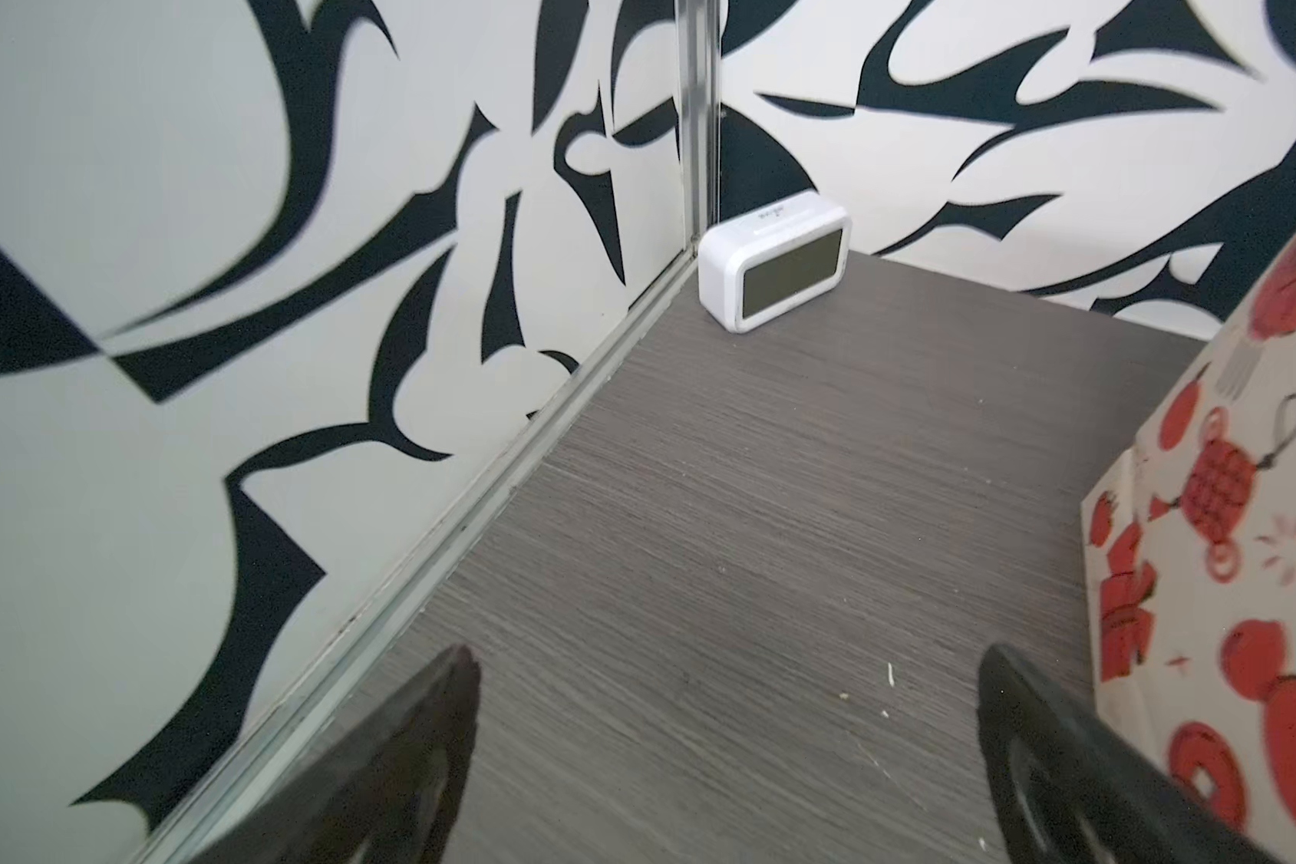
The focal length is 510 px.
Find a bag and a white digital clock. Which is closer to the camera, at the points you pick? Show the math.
Bag: at (1281, 502), depth ≈ 17.0 cm
White digital clock: at (777, 271), depth ≈ 42.0 cm
Comparison: 17.0 < 42.0
Answer: bag
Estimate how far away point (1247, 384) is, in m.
0.20
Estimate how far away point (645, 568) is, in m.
0.30
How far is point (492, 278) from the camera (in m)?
0.36
